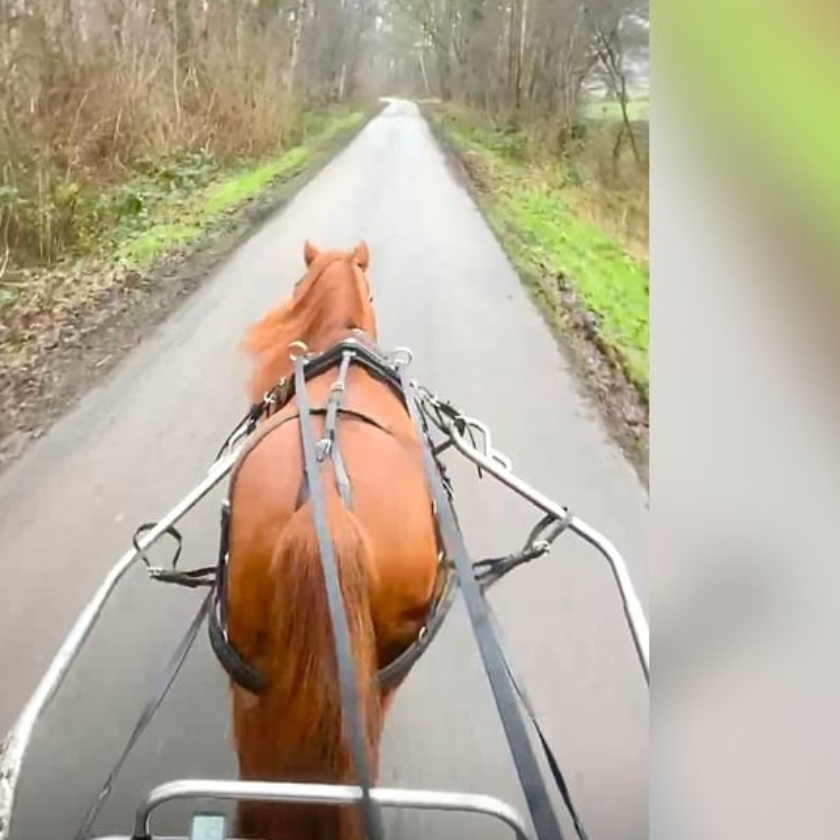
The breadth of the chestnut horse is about 0.53 m.
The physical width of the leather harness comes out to 0.54 m.
